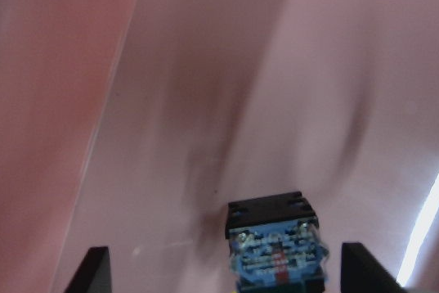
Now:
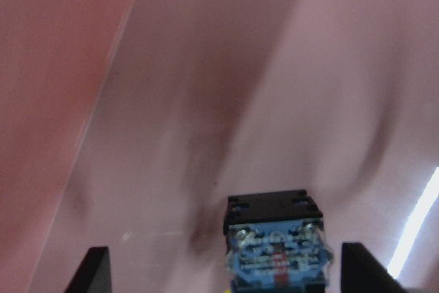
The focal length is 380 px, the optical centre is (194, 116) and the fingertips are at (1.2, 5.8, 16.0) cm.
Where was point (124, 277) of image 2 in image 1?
[137, 289]
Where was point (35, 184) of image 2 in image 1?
[48, 201]
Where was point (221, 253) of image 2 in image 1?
[226, 257]
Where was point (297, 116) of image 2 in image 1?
[286, 122]
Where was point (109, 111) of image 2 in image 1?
[112, 130]
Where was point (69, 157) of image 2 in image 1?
[77, 174]
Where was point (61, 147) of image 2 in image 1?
[70, 166]
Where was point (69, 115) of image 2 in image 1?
[75, 137]
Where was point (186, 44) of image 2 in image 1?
[180, 61]
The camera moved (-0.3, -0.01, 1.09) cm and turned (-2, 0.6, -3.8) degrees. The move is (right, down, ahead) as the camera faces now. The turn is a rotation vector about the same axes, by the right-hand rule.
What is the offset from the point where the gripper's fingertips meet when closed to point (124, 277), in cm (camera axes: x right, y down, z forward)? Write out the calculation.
Match in image 1: (137, 289)
Lens distortion: small
With the camera's turn undone = (137, 289) rotated by (2, -0.6, 3.8) degrees = (123, 269)
Parallax in y = 269 - 277 = -8 px, too small to triangulate
Depth ≈ 16.6 cm
Right of the camera = (x - centre x) · depth / focal length = (124 - 194) · 16.6 / 380 = -3.1 cm
Down from the camera = (y - centre y) · depth / focal length = (277 - 116) · 16.6 / 380 = 7.0 cm
From the fingertips = (right, down, depth) - fingertips = (-3.1, 7.0, 16.6) - (1.2, 5.8, 16.0) = (-4.3, 1.2, 0.6) cm
Is that point where the fingertips would close? maybe
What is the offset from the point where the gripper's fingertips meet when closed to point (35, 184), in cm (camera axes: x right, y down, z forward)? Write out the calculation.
Match in image 1: (48, 201)
Lens distortion: small
With the camera's turn undone = (48, 201) rotated by (2, -0.6, 3.8) degrees = (40, 178)
Parallax in y = 178 - 184 = -6 px, too small to triangulate
Depth ≈ 14.1 cm
Right of the camera = (x - centre x) · depth / focal length = (35 - 194) · 14.1 / 380 = -5.9 cm
Down from the camera = (y - centre y) · depth / focal length = (184 - 116) · 14.1 / 380 = 2.5 cm
From the fingertips = (right, down, depth) - fingertips = (-5.9, 2.5, 14.1) - (1.2, 5.8, 16.0) = (-7.1, -3.3, -1.9) cm
Is that point where the fingertips would close? no
